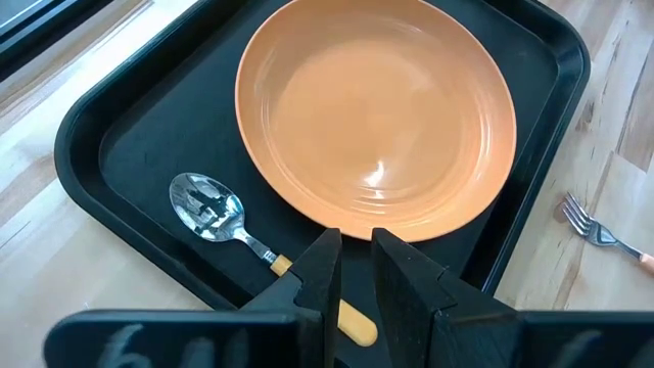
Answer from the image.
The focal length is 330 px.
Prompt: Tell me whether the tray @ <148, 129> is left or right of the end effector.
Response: Hmm, left.

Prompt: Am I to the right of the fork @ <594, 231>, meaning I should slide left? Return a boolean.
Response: false

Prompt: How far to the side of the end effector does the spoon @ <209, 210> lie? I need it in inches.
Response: Close to 4.0 in to the left.

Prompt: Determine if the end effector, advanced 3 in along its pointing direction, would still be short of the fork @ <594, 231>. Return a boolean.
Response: true

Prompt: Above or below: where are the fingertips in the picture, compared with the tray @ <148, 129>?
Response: In the picture, the fingertips are below the tray @ <148, 129>.

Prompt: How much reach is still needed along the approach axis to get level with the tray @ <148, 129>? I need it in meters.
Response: 0.183 m.

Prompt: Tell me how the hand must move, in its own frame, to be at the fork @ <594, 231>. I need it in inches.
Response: Move 9.8 in to the right, 3.7 in down and 7.5 in forward.

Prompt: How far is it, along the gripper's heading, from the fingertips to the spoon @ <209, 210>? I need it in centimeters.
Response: Close to 13.4 cm.

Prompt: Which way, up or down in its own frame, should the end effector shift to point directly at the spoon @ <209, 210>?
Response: You'd move down.

